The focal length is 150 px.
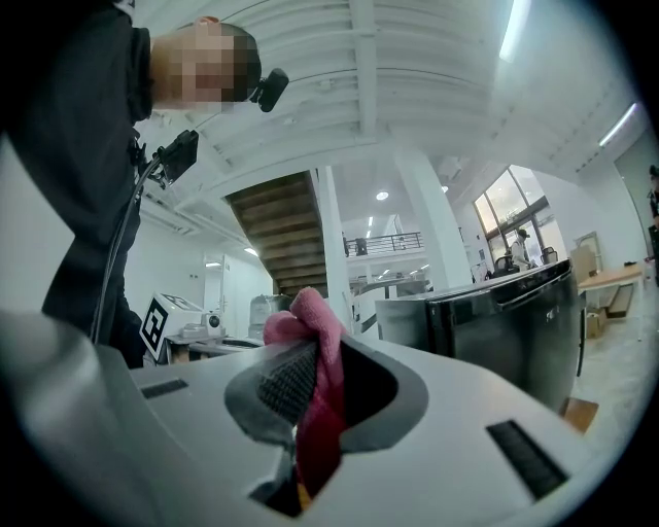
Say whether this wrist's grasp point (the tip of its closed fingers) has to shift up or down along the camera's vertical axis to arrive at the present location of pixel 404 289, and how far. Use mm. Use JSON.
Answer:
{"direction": "down", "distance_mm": 224}

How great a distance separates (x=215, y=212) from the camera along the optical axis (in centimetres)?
222.6

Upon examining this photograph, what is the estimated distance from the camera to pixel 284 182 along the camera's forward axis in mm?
1911

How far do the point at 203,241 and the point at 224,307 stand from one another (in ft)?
4.926

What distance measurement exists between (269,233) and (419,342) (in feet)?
8.677

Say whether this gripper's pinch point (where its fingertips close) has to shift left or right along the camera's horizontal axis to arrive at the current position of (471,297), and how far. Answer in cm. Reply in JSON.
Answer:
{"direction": "right", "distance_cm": 16.7}

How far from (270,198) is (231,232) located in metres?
1.315

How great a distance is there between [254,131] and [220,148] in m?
0.486

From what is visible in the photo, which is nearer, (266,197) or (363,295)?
(363,295)

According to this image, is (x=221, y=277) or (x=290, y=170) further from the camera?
(x=221, y=277)

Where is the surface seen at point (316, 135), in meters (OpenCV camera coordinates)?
(-0.126, -1.405, 1.457)

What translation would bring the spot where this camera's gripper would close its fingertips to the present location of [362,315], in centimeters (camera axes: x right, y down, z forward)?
(36.6, 50.6, 141.7)

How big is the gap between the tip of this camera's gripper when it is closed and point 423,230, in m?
1.438

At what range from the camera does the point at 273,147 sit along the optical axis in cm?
152.7

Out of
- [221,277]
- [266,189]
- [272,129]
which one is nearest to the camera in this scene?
[272,129]

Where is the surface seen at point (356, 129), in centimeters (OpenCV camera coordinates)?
(32.2, -147.4, 141.4)

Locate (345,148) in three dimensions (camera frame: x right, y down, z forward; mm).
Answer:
(183, -1173, 1411)

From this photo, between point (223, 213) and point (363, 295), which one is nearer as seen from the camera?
point (363, 295)

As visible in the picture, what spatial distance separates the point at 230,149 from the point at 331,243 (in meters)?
1.651

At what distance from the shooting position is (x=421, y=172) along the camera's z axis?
1155 mm

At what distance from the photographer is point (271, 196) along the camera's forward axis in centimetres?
205.9

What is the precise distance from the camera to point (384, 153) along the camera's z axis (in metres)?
1.467

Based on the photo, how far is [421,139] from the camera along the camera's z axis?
1.253 metres

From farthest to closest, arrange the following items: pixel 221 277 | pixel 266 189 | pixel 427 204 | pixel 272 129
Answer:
pixel 221 277, pixel 266 189, pixel 272 129, pixel 427 204

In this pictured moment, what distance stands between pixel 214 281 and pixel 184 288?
2.424ft

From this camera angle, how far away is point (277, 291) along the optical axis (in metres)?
3.261

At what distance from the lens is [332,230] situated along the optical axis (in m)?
1.426
